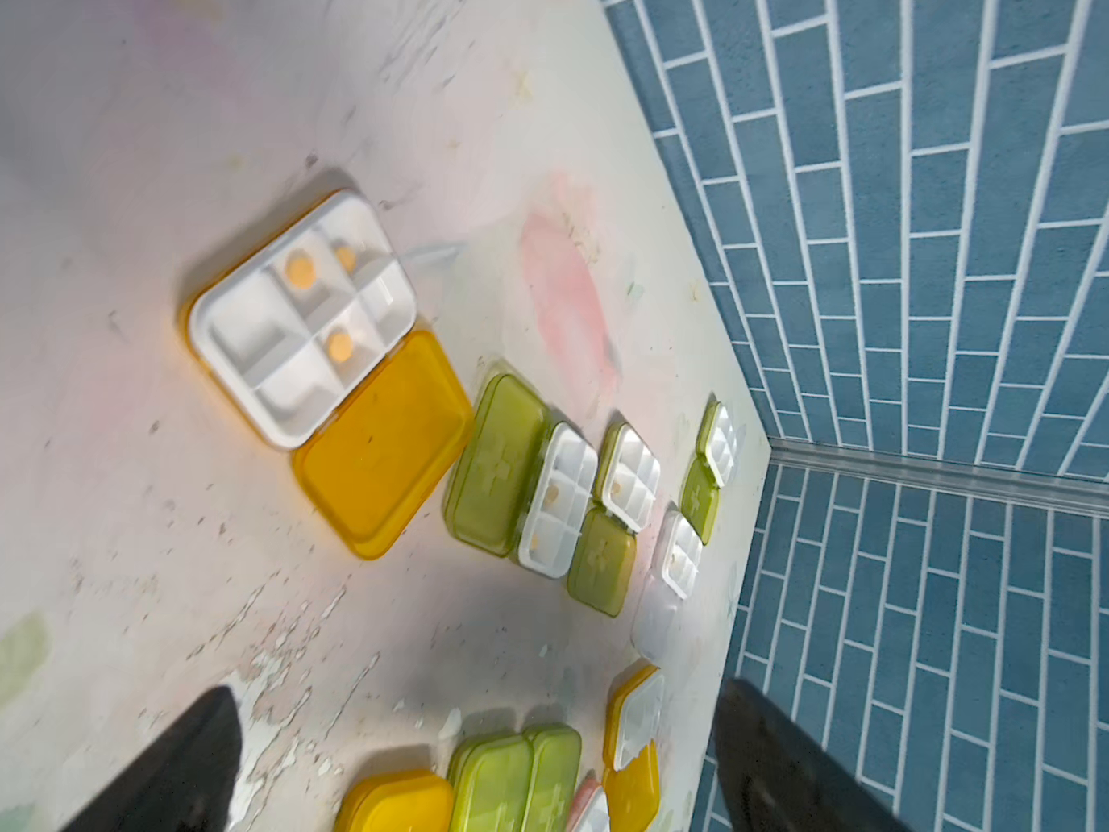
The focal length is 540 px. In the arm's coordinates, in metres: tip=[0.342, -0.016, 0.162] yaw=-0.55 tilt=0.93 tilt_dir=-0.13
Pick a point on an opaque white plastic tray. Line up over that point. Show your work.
Opaque white plastic tray: pixel (266, 322)
Going straight down, the gripper lands at: (138, 496)
Offset right in the image ≈ 0.047 m
Offset up in the image ≈ 0.056 m
Image right, in the arm's axes = (cos(yaw), sin(yaw)) = (cos(-0.55), sin(-0.55)) = (0.853, -0.523)
Image up, in the arm's axes = (-sin(yaw), cos(yaw)) = (0.523, 0.853)
Move = offset right · image right + offset up · image up = 0.047 · (0.853, -0.523) + 0.056 · (0.523, 0.853) = (0.069, 0.023) m
Goal = tip + move = (0.342, -0.016) + (0.069, 0.023) = (0.411, 0.007) m
Length of the move = √(0.069² + 0.023²) = 0.073 m
Lined up before moving (within 0.02 m)? 0.073 ≥ 0.02, so no
